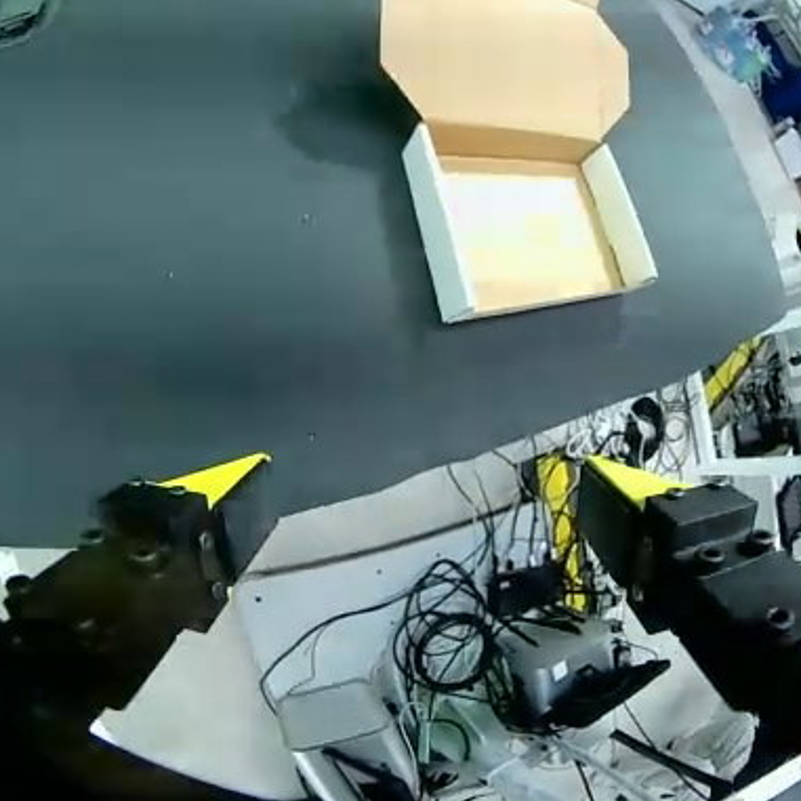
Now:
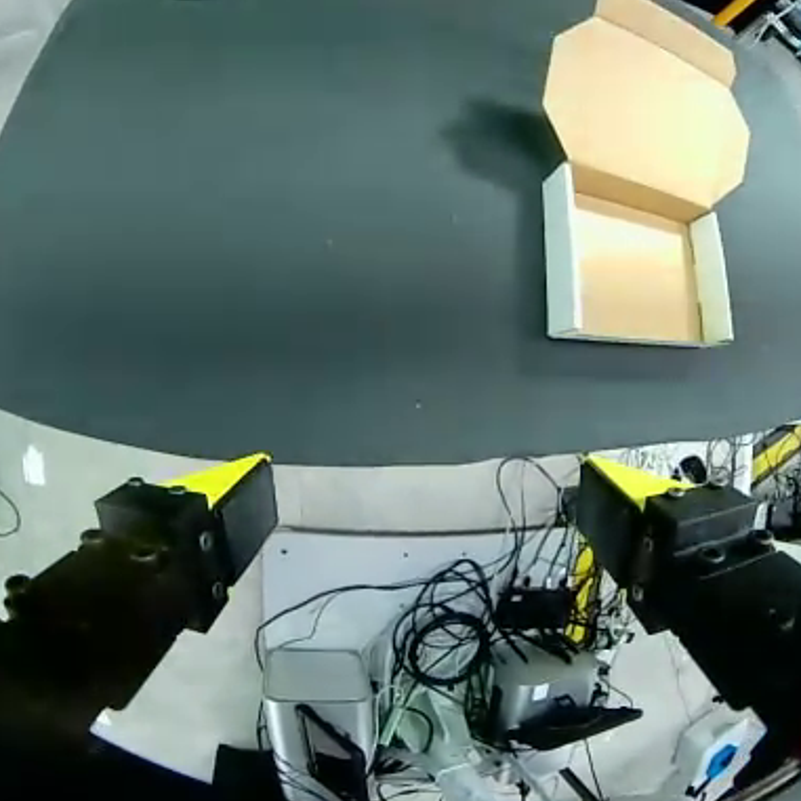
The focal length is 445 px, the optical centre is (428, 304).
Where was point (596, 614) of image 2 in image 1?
[590, 577]
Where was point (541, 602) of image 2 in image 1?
[531, 582]
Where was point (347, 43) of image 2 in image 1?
[167, 52]
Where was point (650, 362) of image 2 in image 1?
[569, 322]
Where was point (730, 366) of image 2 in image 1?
[659, 306]
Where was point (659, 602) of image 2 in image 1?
on the gripper
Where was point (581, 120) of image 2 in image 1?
[432, 75]
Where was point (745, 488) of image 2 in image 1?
[703, 415]
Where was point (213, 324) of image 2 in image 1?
[73, 398]
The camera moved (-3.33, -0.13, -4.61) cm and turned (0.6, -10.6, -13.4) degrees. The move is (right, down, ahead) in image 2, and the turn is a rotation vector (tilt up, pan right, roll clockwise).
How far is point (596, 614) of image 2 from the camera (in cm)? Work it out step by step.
Same point in image 1: (590, 577)
Lens distortion: too large to triangulate
Depth by eye: about 106.7 cm
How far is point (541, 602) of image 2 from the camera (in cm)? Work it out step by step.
Same point in image 1: (531, 582)
Lens distortion: too large to triangulate
Depth by eye: about 94.8 cm
